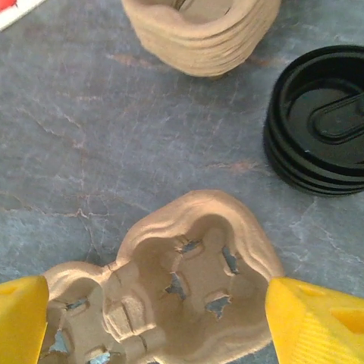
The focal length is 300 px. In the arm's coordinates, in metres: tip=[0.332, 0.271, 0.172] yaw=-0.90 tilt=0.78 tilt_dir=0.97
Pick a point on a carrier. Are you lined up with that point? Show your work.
Carrier: pixel (184, 281)
Going straight down, the gripper lands at: (211, 275)
Error right in the picture ≈ -0.022 m
Error up in the picture ≈ -0.005 m
Picture right, in the arm's axes = (cos(yaw), sin(yaw)) = (cos(-0.90), sin(-0.90)) = (0.622, -0.783)
Picture up, in the arm's axes = (-sin(yaw), cos(yaw)) = (0.783, 0.622)
Move = error right × picture right + error up × picture up = -0.022 × (0.622, -0.783) + (-0.005) × (0.783, 0.622) = (-0.018, 0.014) m
Target = tip + move = (0.332, 0.271) + (-0.018, 0.014) = (0.314, 0.285) m
Distance to move = √((-0.018)² + 0.014²) = 0.023 m
Lined up (within 0.02 m)? 0.023 ≥ 0.02, so no
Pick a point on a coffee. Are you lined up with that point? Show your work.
Coffee: pixel (332, 122)
Going straight down, the gripper lands at: (211, 275)
Error right in the picture ≈ 0.088 m
Error up in the picture ≈ 0.095 m
Picture right, in the arm's axes = (cos(yaw), sin(yaw)) = (cos(-0.90), sin(-0.90)) = (0.622, -0.783)
Picture up, in the arm's axes = (-sin(yaw), cos(yaw)) = (0.783, 0.622)
Move = error right × picture right + error up × picture up = 0.088 × (0.622, -0.783) + 0.095 × (0.783, 0.622) = (0.129, -0.010) m
Target = tip + move = (0.332, 0.271) + (0.129, -0.010) = (0.461, 0.261) m
Distance to move = √(0.129² + (-0.010)²) = 0.129 m
Lined up (within 0.02 m)? 0.129 ≥ 0.02, so no
